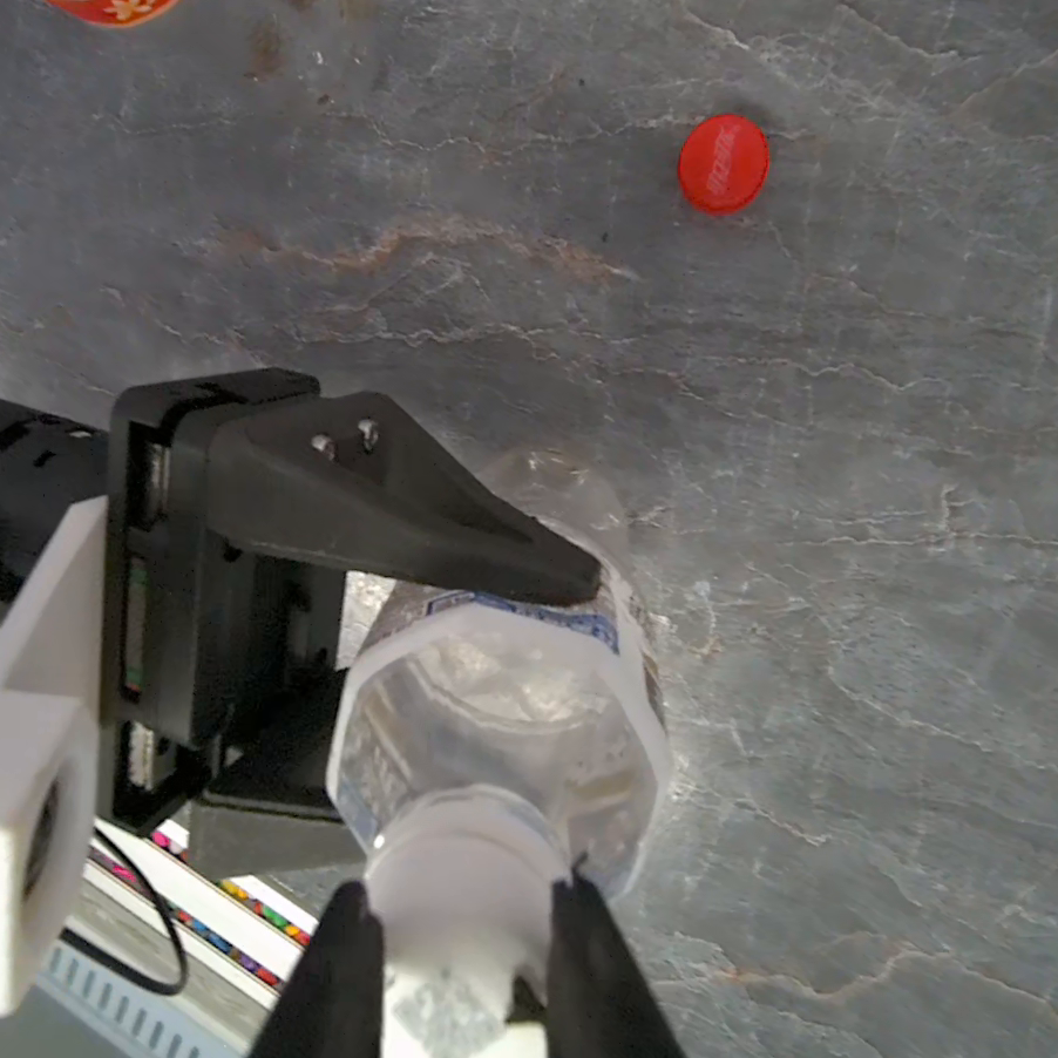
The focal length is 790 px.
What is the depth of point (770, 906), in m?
0.308
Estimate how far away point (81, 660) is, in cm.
16.6
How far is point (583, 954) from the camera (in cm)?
8.4
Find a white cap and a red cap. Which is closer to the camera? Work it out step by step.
White cap: at (462, 873), depth ~ 9.9 cm
Red cap: at (727, 149), depth ~ 26.2 cm
Compare the depths: 9.9 < 26.2
Closer to the camera: white cap
